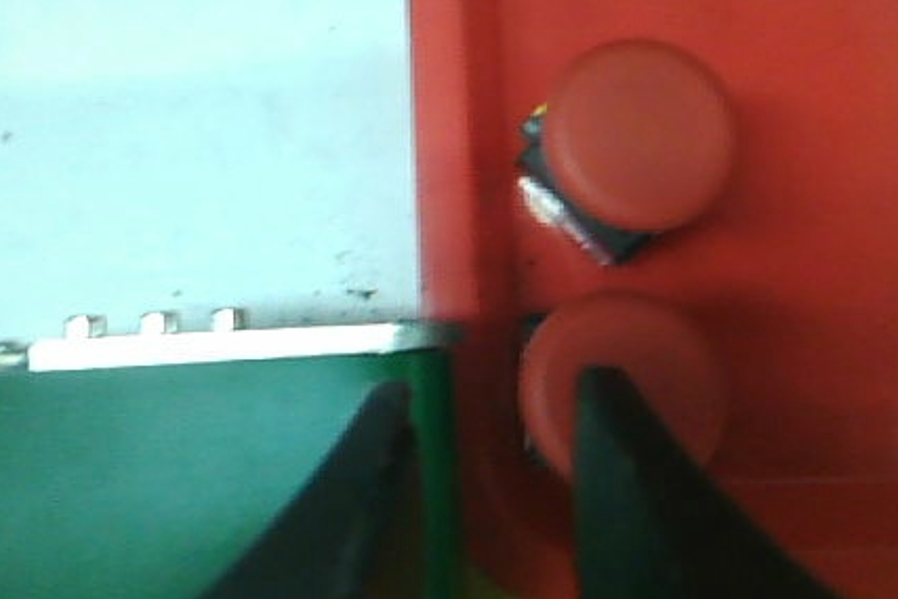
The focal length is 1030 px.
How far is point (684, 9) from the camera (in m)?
0.281
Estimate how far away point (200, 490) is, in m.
0.194
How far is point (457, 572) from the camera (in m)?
0.198
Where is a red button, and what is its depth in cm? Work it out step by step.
Pixel: (638, 125)
Edges: (638, 40), (638, 230)
Apparent span = 230 − 40 = 190 px
Real span ≈ 3.6 cm
Distance = focal length × real span / apparent span = 1030 × 3.6 / 190 = 19.5 cm
